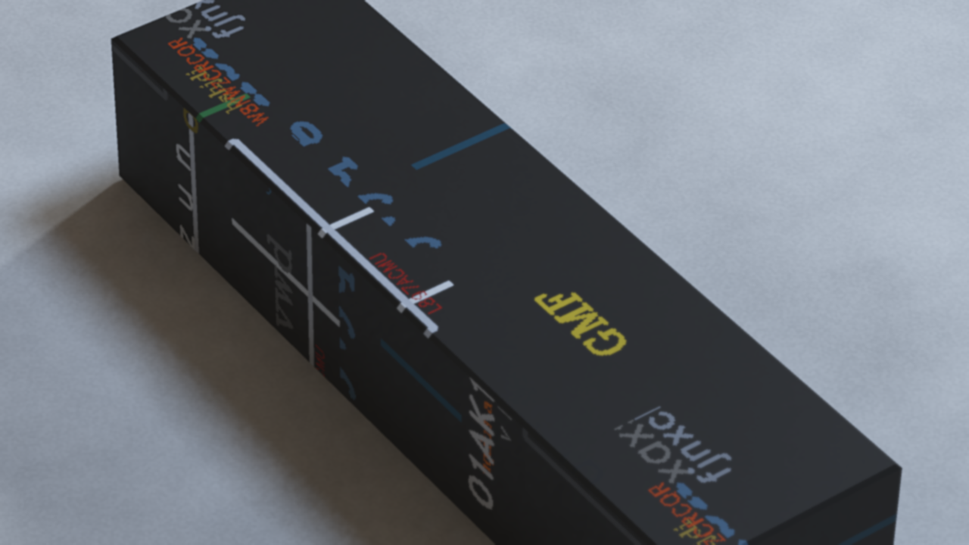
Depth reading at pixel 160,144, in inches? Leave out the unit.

29.2

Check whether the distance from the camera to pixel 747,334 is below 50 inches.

Yes.

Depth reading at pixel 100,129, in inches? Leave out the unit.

30.5

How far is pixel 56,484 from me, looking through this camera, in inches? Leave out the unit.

27.6

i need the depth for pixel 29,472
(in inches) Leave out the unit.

27.7

